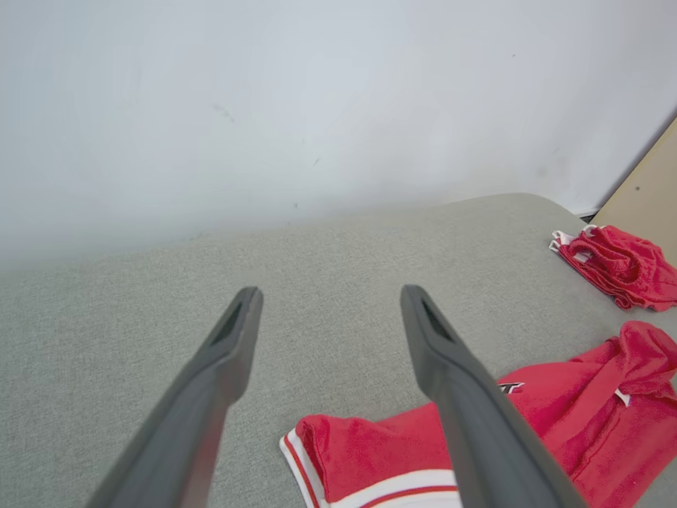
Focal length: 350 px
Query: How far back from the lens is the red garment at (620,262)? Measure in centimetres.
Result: 45.5
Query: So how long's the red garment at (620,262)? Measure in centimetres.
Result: 15.9
